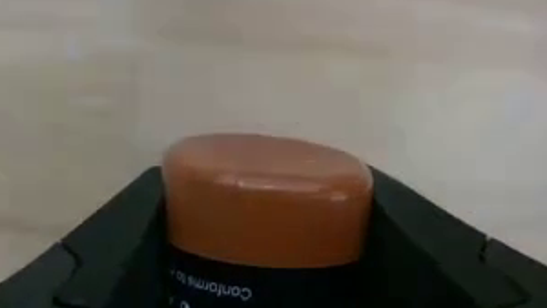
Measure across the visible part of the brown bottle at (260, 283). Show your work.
Real span: about 2.8 cm
Edge pixels: (169, 279), (356, 289)
Span in the image = sqrt((356 - 169)^2 + (289 - 279)^2) = 187 px
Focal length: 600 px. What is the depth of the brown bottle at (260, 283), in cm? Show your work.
Depth = focal length * real span / span in the image = 600 * 2.8 / 187 = 9.0 cm
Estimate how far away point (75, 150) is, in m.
0.148
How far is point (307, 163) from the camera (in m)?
0.093
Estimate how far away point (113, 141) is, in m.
0.148
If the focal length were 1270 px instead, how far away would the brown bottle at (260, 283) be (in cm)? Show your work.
Depth = focal length * real span / span in the image = 1270 * 2.8 / 187 = 19.0 cm
